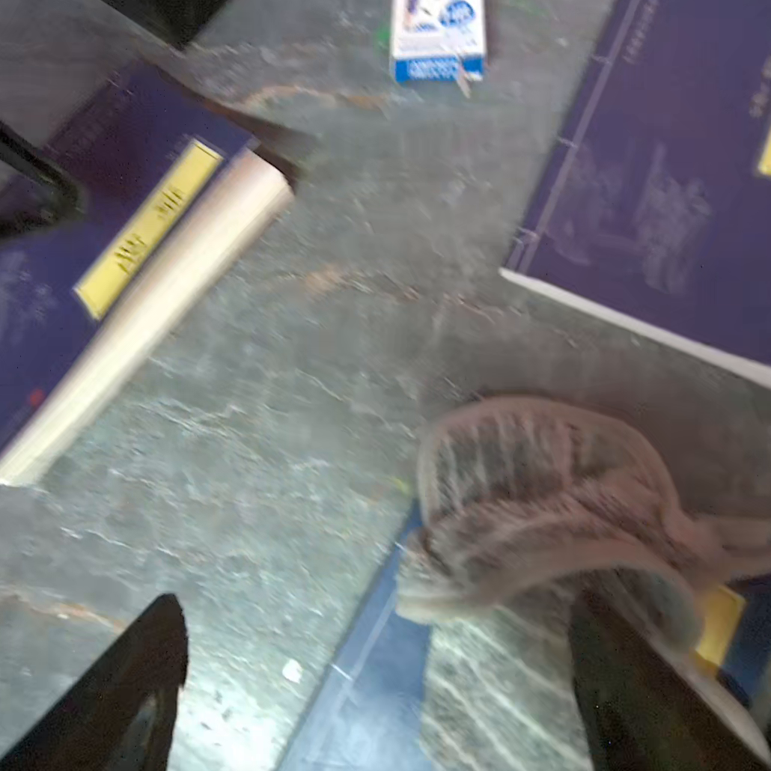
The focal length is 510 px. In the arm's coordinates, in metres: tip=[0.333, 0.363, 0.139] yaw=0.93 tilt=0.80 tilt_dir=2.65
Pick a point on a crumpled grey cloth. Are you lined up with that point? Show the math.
Crumpled grey cloth: at (534, 511)
Spot straight below the gripper: (411, 579)
Offset right in the picture ≈ 0.042 m
Offset up in the picture ≈ 0.022 m
Picture right, in the arm's axes = (cos(yaw), sin(yaw)) = (cos(0.93), sin(0.93)) = (0.598, 0.802)
Picture up, in the arm's axes = (-sin(yaw), cos(yaw)) = (-0.802, 0.598)
Move = offset right × picture right + offset up × picture up = 0.042 × (0.598, 0.802) + 0.022 × (-0.802, 0.598) = (0.007, 0.047) m
Target = tip + move = (0.333, 0.363) + (0.007, 0.047) = (0.340, 0.410) m
Distance to move = √(0.007² + 0.047²) = 0.048 m
Lined up (within 0.02 m)? 0.048 ≥ 0.02, so no
